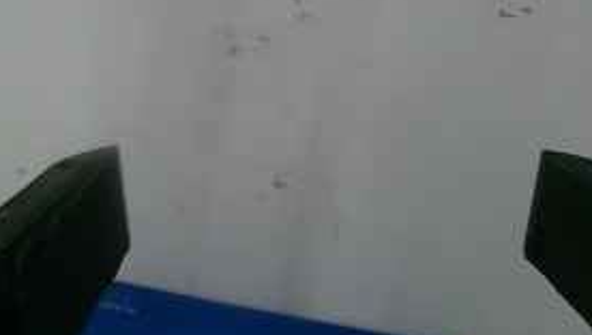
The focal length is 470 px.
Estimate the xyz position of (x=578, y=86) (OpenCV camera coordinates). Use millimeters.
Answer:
(140, -40, 234)

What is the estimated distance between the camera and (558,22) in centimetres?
22.6

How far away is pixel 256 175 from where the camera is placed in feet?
0.851

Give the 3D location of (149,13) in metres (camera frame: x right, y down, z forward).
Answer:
(-0.079, -0.082, 0.242)

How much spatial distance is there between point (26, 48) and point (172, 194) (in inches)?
4.58

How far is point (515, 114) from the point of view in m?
0.239

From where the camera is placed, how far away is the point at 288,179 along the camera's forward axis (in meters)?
0.258

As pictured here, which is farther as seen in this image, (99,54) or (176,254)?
(176,254)

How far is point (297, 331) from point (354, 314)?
0.036 m

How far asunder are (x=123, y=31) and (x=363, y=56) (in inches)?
5.11

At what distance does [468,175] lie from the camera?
24.9 cm

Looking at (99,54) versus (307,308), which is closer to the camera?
(99,54)

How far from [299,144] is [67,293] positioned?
7.39 inches

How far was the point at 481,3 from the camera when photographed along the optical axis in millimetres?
226

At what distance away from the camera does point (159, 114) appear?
0.838ft

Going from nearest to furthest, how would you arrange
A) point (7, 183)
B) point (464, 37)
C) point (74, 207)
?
point (74, 207), point (464, 37), point (7, 183)

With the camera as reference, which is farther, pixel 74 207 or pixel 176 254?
pixel 176 254

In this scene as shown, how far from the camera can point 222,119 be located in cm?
25.3

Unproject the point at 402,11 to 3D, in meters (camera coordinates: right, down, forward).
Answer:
(0.053, -0.078, 0.231)

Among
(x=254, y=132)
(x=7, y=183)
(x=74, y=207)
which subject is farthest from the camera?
(x=7, y=183)

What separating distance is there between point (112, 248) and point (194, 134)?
0.175 m

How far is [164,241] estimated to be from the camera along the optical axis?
27.5 cm

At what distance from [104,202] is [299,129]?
0.174 m
